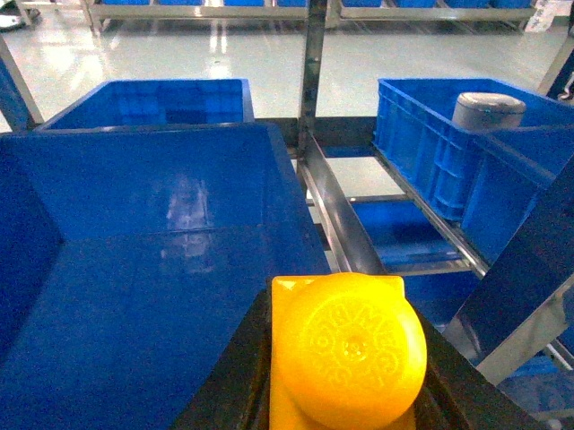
<question>Between the grey cylinder at [487, 110] and the yellow block at [347, 354], which is nearer the lens? Reply in plain English.</question>
<answer>the yellow block</answer>
<question>Estimate how far from the lens pixel [126, 318] is. In metres, please. Reply in plain English.</question>
<answer>Roughly 0.439 m from the viewpoint.</answer>
<question>Is the distance from the camera to pixel [145, 277] smaller than the distance from the camera to pixel [400, 366]? Write 1 for yes and 0 for no.</question>
<answer>0</answer>
<question>Depth estimate for pixel [41, 207], please. In metres, please. Reply in plain English.</question>
<answer>Close to 0.500 m.</answer>
<question>So how far away from us is pixel [318, 325] in this picture, in metres? Reply in plain English.</question>
<answer>It's 0.066 m away.</answer>
<question>Taking 0.3 m as the threshold, is pixel [170, 225] beyond it from the camera? Write 1 for yes and 0 for no.</question>
<answer>1</answer>
